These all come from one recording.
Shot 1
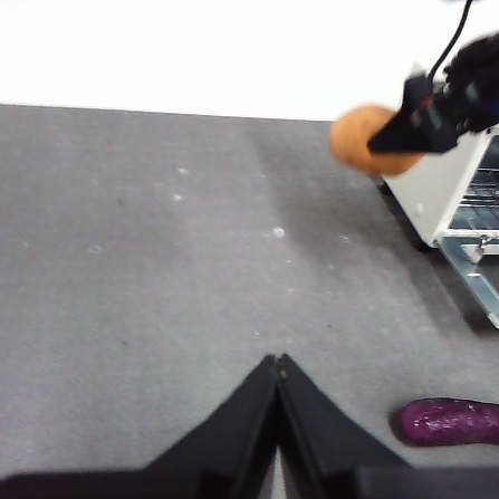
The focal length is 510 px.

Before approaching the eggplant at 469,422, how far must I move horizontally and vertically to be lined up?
Jog 17.1 cm right and 21.7 cm down.
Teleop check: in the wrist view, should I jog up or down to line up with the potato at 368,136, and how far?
Should be 2.0 cm up.
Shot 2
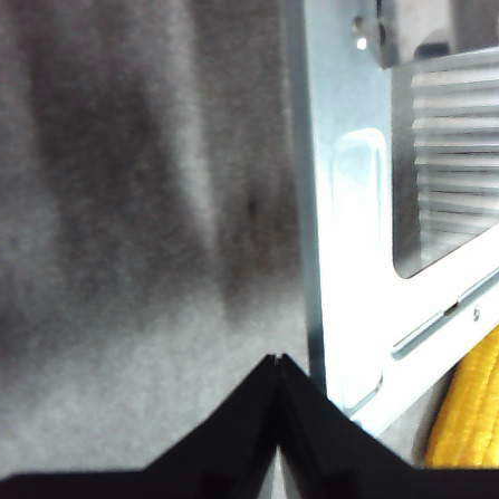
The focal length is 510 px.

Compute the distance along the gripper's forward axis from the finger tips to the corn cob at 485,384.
Approximately 13.8 cm.
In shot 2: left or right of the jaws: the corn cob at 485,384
Right, judging by the image.
